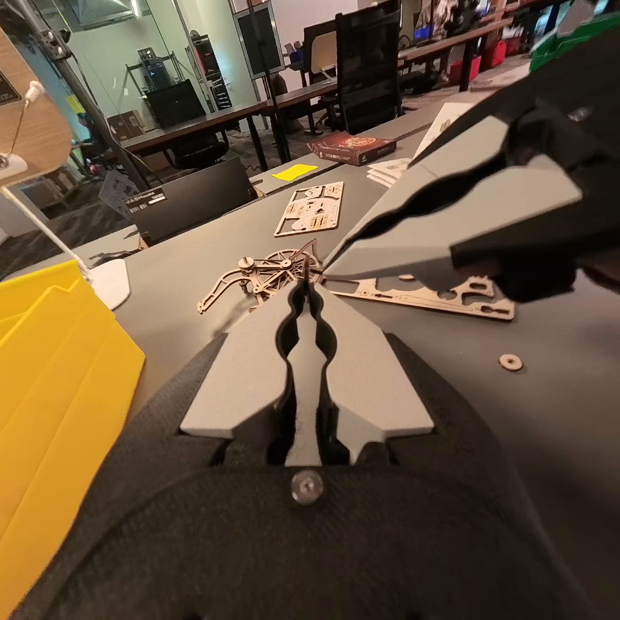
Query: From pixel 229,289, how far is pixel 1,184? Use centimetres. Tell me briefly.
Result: Roughly 25.8 cm.
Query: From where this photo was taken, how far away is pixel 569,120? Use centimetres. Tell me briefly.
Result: Its depth is about 9.4 cm.
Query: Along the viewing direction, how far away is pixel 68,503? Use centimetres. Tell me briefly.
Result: 14.3 cm or so.
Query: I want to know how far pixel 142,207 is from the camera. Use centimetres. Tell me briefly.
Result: 52.5 cm.
